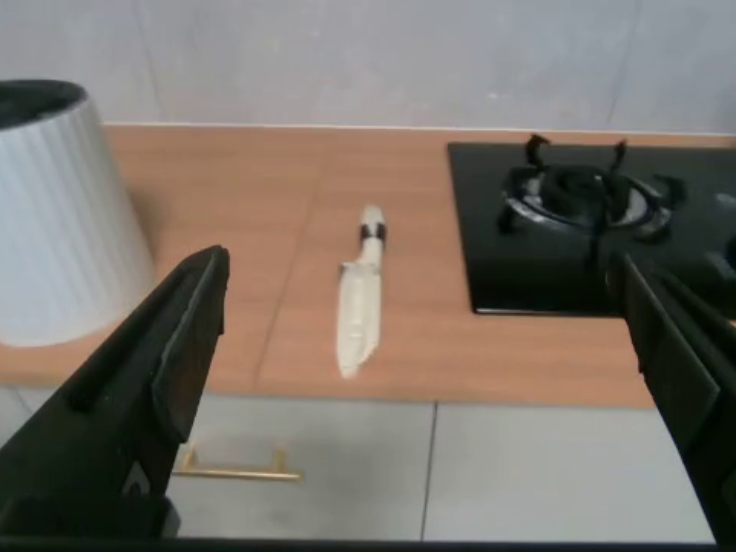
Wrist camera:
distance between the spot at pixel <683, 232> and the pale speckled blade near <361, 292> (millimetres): 420
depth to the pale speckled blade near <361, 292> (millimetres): 498
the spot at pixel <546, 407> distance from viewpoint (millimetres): 428
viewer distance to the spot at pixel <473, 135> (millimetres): 866
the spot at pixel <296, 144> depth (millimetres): 834
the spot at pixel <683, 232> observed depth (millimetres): 609
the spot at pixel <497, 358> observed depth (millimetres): 442
